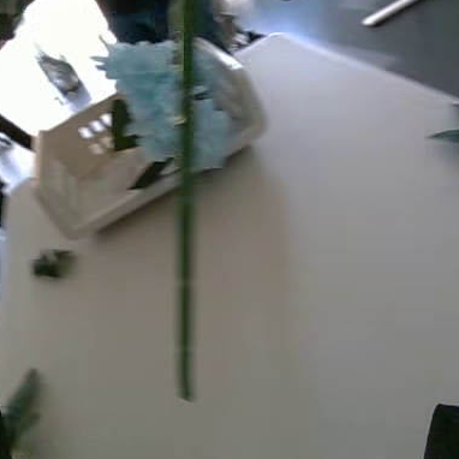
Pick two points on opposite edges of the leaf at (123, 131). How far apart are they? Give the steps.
Real size ≈ 7.9 cm
Edges: (121, 100), (125, 149)
Size in the image = √((125 − 121)² + (149 − 100)²) = 49 px
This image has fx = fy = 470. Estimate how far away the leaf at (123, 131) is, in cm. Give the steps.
Depth = focal length × real size / size in the image = 470 × 7.9 / 49 = 75.8 cm
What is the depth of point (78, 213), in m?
0.800
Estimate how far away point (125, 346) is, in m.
0.548
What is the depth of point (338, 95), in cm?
76.3
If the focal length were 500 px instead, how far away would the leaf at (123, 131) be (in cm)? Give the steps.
Depth = focal length × real size / size in the image = 500 × 7.9 / 49 = 80.6 cm
